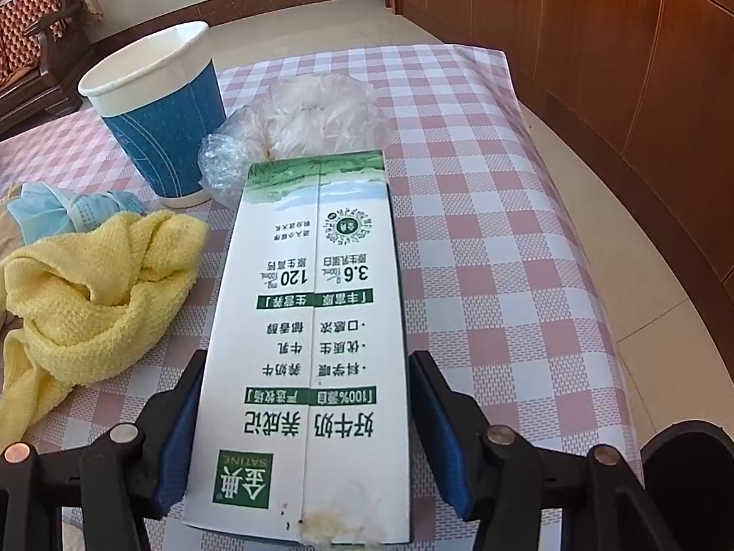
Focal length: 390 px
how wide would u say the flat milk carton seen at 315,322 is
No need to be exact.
5 centimeters.

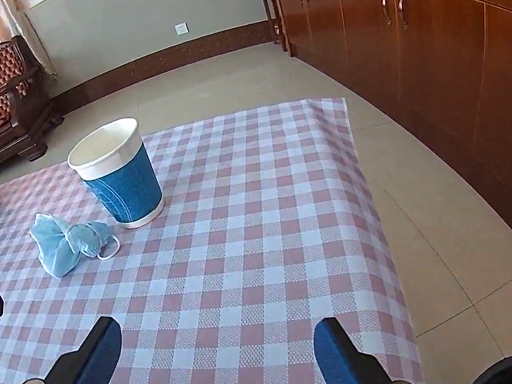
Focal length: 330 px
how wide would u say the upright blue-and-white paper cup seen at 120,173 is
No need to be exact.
6 centimeters.

